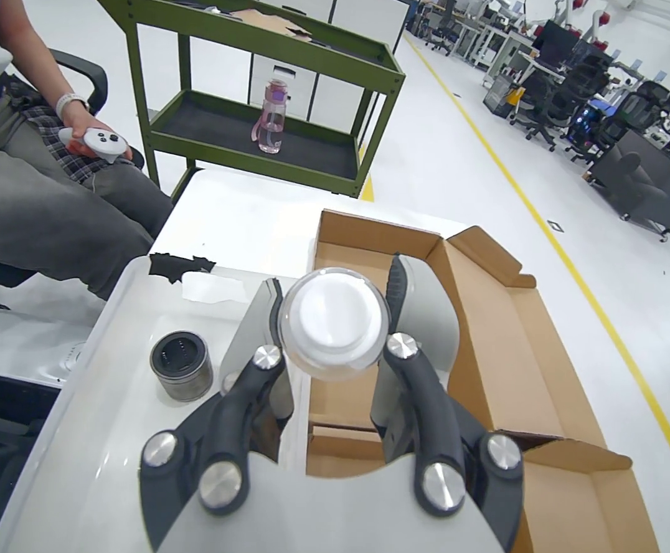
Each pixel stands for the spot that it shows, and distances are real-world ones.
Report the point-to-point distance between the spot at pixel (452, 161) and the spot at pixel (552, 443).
8.2 feet
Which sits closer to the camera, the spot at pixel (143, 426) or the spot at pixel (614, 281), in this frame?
the spot at pixel (143, 426)
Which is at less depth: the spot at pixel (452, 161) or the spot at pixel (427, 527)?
the spot at pixel (427, 527)
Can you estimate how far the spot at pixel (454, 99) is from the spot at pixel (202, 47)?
9.3 feet
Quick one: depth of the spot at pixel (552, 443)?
0.9 feet
